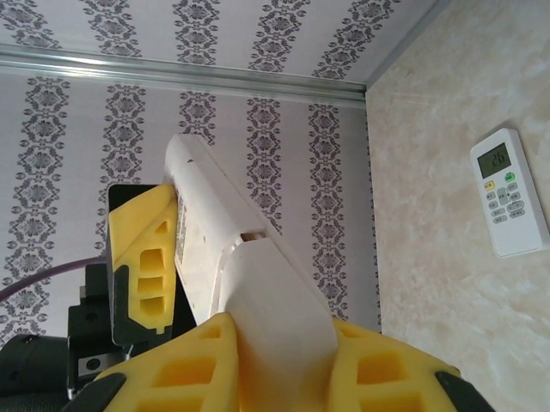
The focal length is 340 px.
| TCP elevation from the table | 302 mm |
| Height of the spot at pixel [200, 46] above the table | 332 mm |
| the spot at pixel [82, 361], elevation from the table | 378 mm |
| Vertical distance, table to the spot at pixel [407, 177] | 0 mm |
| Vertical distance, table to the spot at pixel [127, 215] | 355 mm |
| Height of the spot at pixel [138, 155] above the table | 443 mm |
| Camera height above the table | 323 mm |
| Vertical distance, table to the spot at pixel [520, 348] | 0 mm |
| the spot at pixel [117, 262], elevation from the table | 357 mm |
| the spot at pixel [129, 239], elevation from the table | 352 mm |
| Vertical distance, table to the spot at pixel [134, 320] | 351 mm |
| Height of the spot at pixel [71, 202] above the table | 550 mm |
